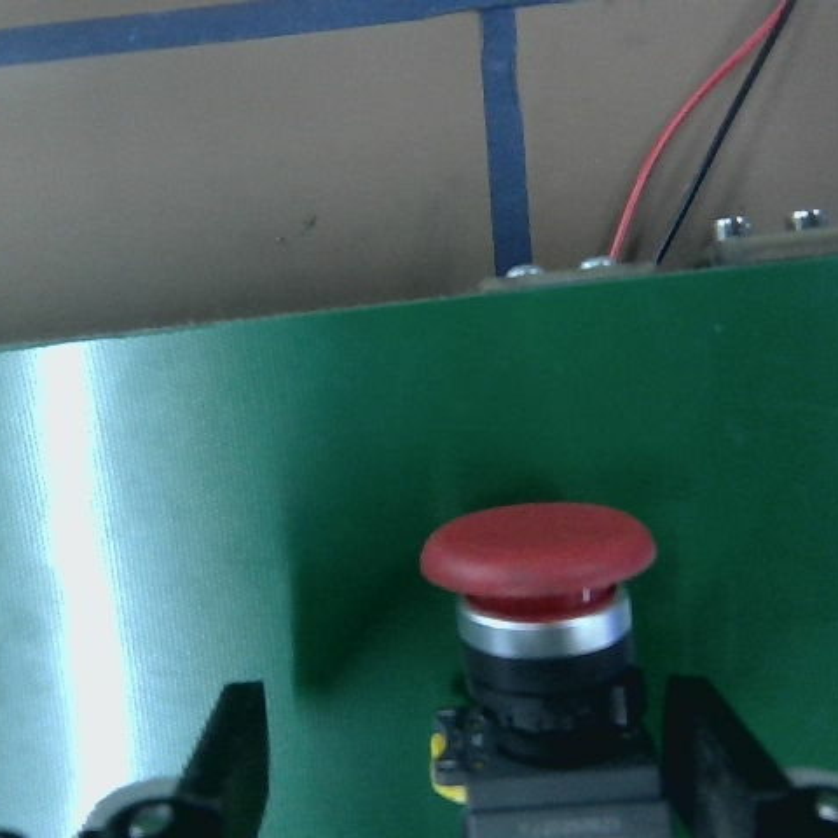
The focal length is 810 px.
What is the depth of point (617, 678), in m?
0.141
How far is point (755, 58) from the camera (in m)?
0.221
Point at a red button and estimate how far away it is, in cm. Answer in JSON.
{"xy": [529, 559], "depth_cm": 13.9}
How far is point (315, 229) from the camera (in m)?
0.229
